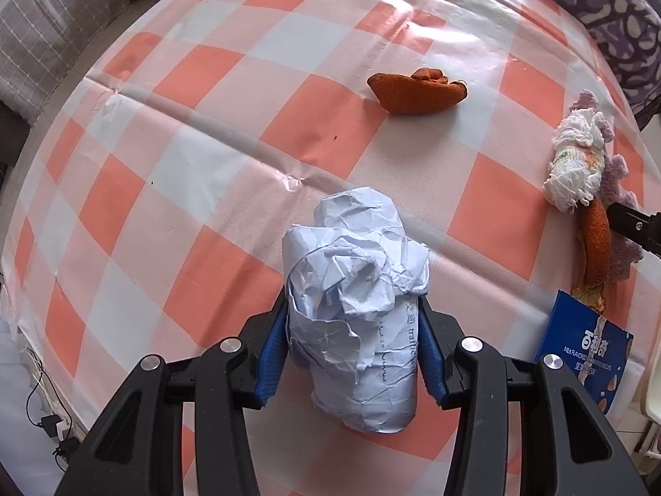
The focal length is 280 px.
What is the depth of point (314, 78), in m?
0.159
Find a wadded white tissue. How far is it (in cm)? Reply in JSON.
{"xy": [355, 275], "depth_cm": 8.0}
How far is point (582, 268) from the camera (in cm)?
12.5
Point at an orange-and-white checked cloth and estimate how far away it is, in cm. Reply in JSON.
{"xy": [233, 109], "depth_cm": 15.3}
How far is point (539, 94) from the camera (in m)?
0.162
